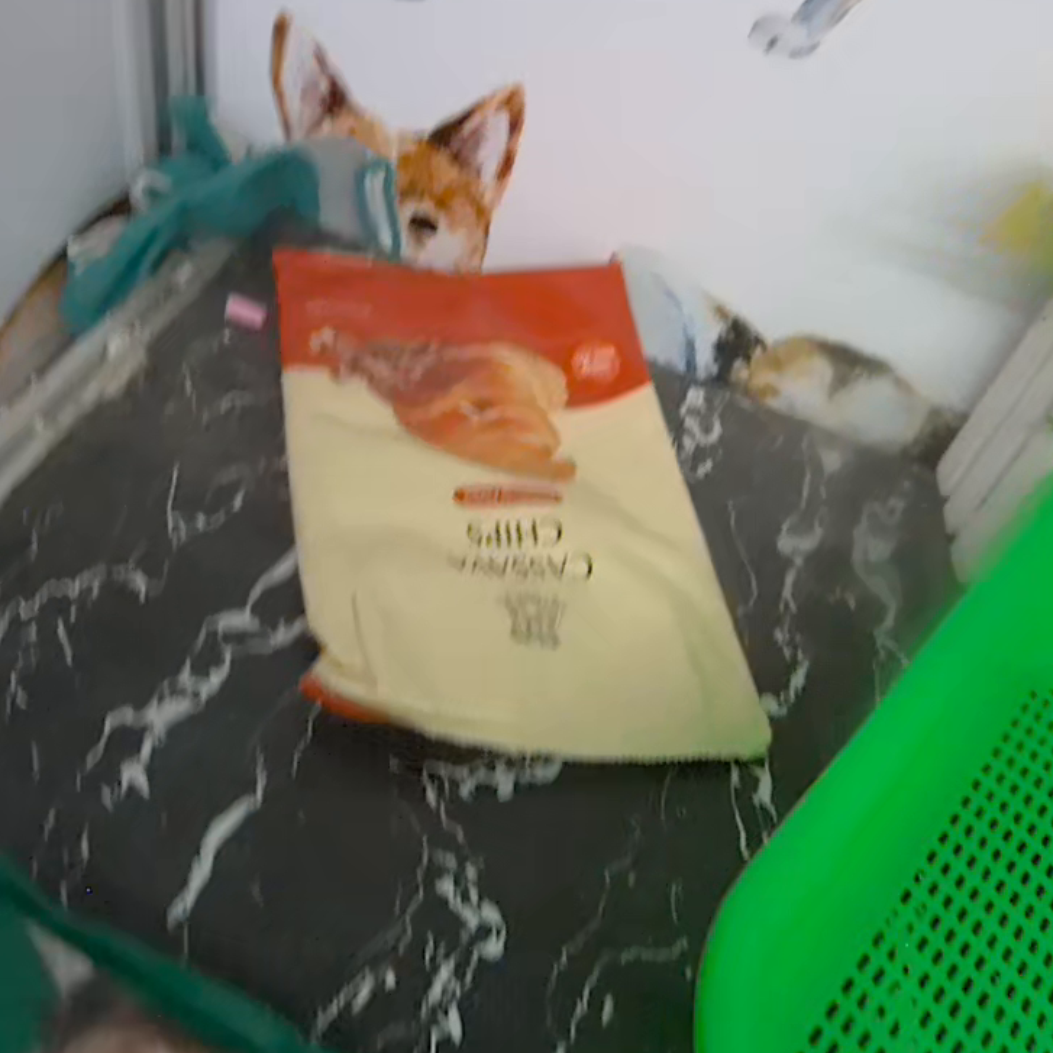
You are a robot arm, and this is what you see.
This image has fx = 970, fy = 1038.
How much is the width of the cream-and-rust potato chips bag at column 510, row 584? 18.8 cm
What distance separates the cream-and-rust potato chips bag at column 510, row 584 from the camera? 41.8 cm
